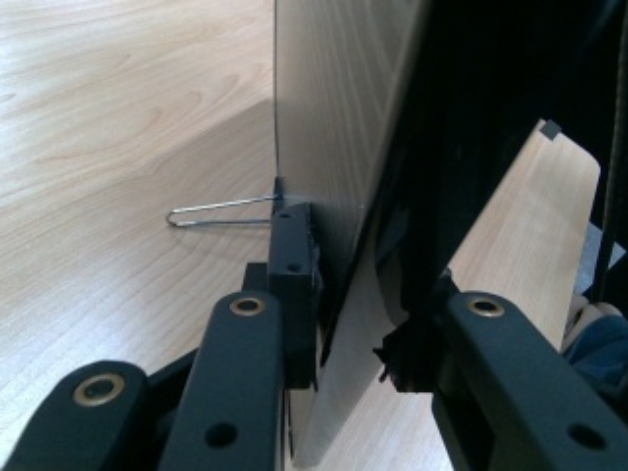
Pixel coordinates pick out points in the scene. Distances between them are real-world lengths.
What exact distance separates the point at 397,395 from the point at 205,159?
20.6cm

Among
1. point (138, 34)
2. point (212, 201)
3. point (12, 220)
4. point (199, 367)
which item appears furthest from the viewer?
point (138, 34)

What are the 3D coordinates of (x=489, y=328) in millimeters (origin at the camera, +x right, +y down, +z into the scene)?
(29, 15, 71)

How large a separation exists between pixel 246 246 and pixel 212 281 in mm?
36

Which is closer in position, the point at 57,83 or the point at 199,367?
the point at 199,367

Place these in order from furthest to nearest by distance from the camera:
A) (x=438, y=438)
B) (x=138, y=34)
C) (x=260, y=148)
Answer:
1. (x=138, y=34)
2. (x=260, y=148)
3. (x=438, y=438)

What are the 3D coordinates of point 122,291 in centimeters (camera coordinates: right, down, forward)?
(-10.6, 3.1, 23.1)

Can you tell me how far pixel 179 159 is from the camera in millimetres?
299

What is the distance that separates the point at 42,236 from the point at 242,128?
0.557ft

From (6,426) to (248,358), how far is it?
18.1cm

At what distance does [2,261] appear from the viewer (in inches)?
8.48

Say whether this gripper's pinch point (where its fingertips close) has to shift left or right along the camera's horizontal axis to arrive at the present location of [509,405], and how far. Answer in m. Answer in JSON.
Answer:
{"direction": "right", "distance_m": 0.020}

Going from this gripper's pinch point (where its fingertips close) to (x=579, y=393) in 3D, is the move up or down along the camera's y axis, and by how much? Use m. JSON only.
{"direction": "down", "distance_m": 0.019}

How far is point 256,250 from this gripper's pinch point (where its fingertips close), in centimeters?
17.4

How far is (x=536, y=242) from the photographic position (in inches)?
15.98

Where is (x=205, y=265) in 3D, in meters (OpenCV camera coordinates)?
(-0.067, 0.019, 0.259)

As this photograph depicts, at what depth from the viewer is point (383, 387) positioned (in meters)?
0.261

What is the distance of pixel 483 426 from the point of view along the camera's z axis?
0.070m

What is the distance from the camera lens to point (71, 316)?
0.700 feet

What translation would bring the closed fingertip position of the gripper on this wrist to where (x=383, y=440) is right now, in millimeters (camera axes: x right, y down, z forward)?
(34, 114, 130)

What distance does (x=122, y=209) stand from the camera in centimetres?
26.0

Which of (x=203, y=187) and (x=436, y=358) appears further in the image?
(x=203, y=187)

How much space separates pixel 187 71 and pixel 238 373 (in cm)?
35.2

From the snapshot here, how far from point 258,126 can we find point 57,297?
0.203 meters

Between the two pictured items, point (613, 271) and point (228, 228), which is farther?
point (613, 271)

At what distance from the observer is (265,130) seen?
35.2 centimetres

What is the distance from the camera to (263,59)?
411mm
